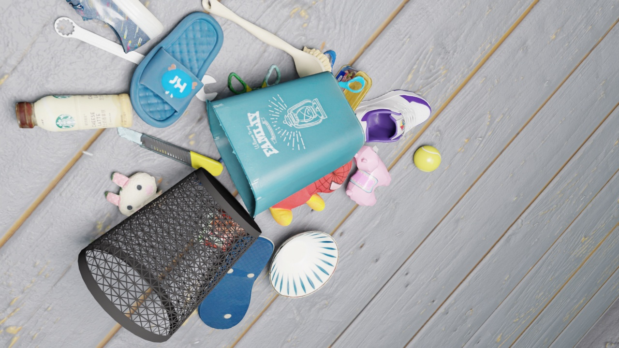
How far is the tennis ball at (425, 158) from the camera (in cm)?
109.7
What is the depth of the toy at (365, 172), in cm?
100.5
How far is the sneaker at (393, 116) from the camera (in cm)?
97.1
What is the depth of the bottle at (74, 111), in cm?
70.7
